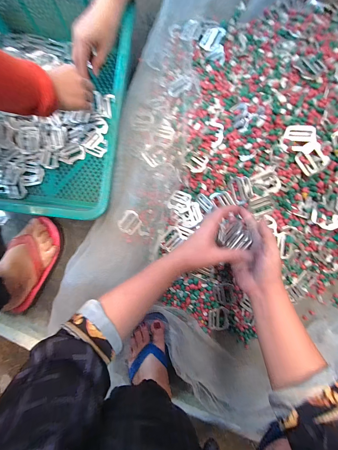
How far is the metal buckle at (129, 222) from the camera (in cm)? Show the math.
Opposite edges: (137, 213), (122, 232)
Actual span ≈ 5.9 cm
Apparent span = sqrt((137 - 122)^2 + (232 - 213)^2) = 24 px
Focal length ≈ 200 px
Depth = focal length * actual span / apparent span = 200 * 5.9 / 24 = 49.2 cm
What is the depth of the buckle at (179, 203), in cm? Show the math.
Opposite edges: (170, 197), (190, 206)
Actual span ≈ 5.1 cm
Apparent span = sqrt((190 - 170)^2 + (206 - 197)^2) = 22 px
Depth = focal length * actual span / apparent span = 200 * 5.1 / 22 = 46.4 cm
